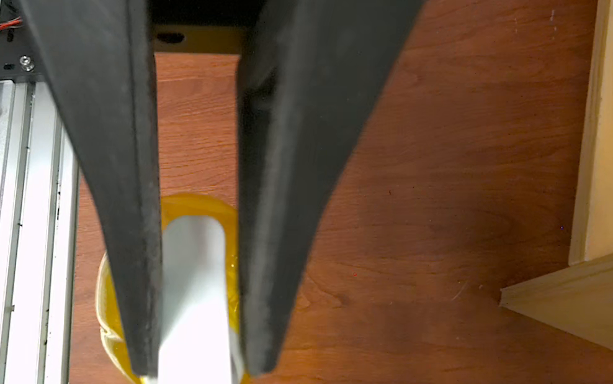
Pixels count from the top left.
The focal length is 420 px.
Tell me the distance between the spot at pixel 532,373 and the spot at pixel 429,230. Measure in centimetres. Number only.

11.3

What's the depth of the spot at pixel 4,193 in this frame? Measure in centimetres. Number only.

30.3

depth of the spot at pixel 146,279
Measure in centimetres. Number only.

7.4

Please compare the spot at pixel 135,30 and the spot at pixel 532,373 and say which is nearer to the camera.

spot at pixel 135,30

If I'm looking through this camera, how far away is the spot at pixel 429,230? Measure in centimetres. Number only.

36.5

Between the spot at pixel 146,279 and the spot at pixel 555,242, how far is it? Measure in centimetres. Number only.

37.5

What's the range from the camera to the spot at pixel 170,327? Measure in centimetres. Number only.

8.2

Along the viewing direction, how far away is the spot at pixel 555,242? Measure in centimetres. Number only.

38.1

